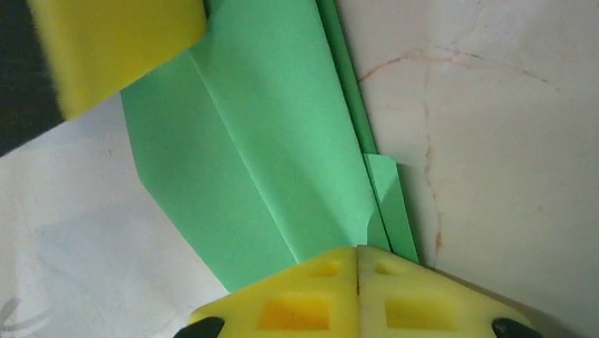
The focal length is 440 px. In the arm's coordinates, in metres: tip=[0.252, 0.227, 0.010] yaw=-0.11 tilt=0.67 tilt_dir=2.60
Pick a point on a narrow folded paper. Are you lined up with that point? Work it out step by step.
Narrow folded paper: at (255, 104)
Going straight down, the gripper lands at: (363, 267)
Offset right in the image: about -0.030 m
Offset up in the image: about 0.033 m
Image right, in the arm's axes = (cos(yaw), sin(yaw)) = (cos(-0.11), sin(-0.11)) = (0.994, -0.110)
Image up, in the arm's axes = (-sin(yaw), cos(yaw)) = (0.110, 0.994)
Move = offset right * image right + offset up * image up = -0.030 * (0.994, -0.110) + 0.033 * (0.110, 0.994) = (-0.026, 0.036) m
New position = tip + move = (0.252, 0.227) + (-0.026, 0.036) = (0.226, 0.263) m
Distance to move = sqrt((-0.026)^2 + 0.036^2) = 0.044 m
Lined up (within 0.02 m)? 0.044 >= 0.02, so no
